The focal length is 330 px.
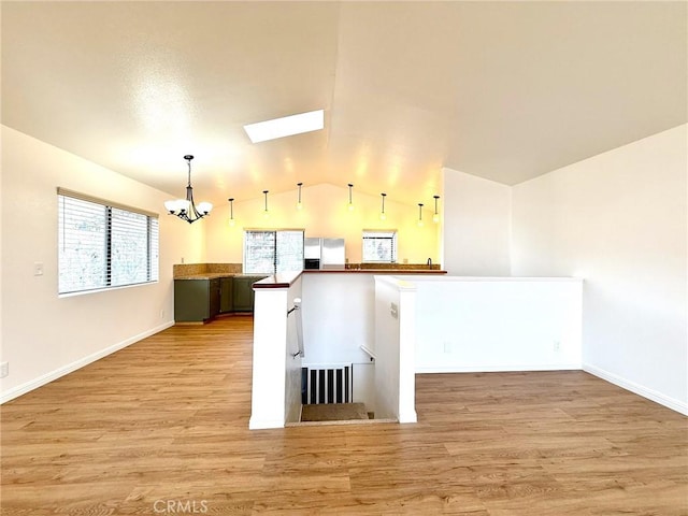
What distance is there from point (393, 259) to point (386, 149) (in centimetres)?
346

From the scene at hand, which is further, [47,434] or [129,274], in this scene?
[129,274]

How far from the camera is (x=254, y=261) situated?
7.51 meters

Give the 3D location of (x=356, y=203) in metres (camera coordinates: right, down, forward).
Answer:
(0.29, -1.26, 7.55)

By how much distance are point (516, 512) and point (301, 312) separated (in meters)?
2.89

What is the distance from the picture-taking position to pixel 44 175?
3131 mm

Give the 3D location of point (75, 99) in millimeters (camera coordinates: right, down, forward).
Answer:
(-2113, -1249, 2570)

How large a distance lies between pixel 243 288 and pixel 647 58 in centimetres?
652

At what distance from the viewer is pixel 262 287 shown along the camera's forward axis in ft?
7.64

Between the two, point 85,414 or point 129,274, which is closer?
point 85,414

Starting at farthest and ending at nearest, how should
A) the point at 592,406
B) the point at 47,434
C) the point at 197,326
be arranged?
the point at 197,326 > the point at 592,406 > the point at 47,434

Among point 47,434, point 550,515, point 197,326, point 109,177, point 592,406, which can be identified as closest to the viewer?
point 550,515

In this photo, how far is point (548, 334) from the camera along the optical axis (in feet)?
12.0

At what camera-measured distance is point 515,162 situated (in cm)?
414

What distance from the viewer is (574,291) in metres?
3.64

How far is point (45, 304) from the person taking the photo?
311 centimetres

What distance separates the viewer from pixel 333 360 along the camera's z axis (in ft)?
13.9

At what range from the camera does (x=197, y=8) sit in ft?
6.33

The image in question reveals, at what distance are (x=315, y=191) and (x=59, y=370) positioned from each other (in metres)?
5.47

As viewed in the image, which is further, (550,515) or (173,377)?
(173,377)

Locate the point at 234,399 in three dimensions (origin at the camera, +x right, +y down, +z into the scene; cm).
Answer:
(-94, 122, 281)

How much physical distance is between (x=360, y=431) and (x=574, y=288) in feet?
9.62

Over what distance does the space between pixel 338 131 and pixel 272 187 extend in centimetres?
297
